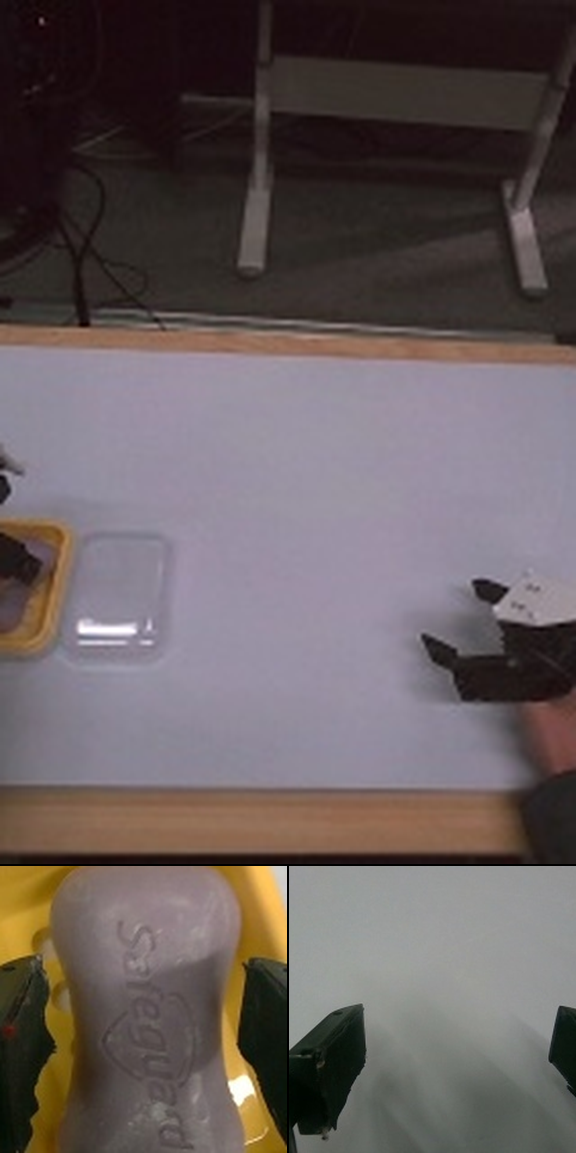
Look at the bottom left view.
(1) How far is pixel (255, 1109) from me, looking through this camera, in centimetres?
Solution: 16.0 centimetres or so.
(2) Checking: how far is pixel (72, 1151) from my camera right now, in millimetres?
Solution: Roughly 96 millimetres from the viewpoint.
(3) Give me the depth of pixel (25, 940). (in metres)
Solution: Pixel (25, 940) sits about 0.142 metres away.
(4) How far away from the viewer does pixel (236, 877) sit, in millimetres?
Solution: About 123 millimetres from the camera.
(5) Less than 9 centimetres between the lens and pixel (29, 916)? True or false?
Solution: False.
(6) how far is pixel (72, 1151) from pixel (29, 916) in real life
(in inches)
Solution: Roughly 3.1 inches in a straight line.
